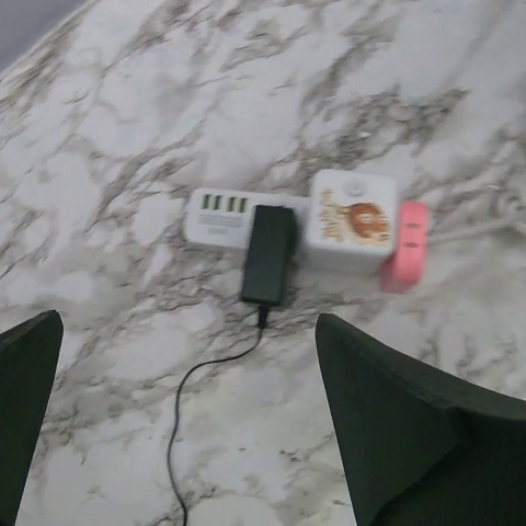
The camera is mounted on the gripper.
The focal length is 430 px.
end effector lateral offset to the black plug adapter = 55 mm right.
tool tip to the black plug adapter along axis = 134 mm.
